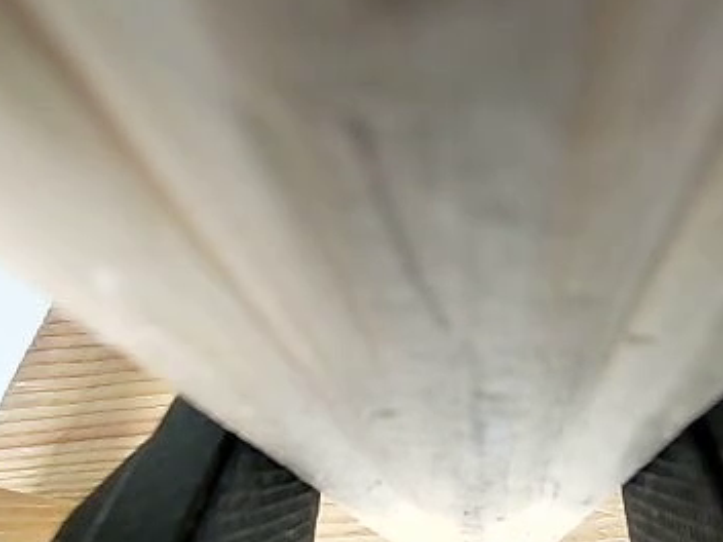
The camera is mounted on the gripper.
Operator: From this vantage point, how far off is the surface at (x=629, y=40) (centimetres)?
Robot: approx. 3.5 centimetres
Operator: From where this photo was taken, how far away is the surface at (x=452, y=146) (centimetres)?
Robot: approx. 4.1 centimetres
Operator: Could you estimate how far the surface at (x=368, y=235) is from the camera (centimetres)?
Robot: approx. 4.7 centimetres
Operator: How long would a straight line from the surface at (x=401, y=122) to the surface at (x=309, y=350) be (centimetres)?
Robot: approx. 2.6 centimetres
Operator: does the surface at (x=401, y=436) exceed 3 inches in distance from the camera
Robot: no
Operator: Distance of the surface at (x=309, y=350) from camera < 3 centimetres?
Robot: no
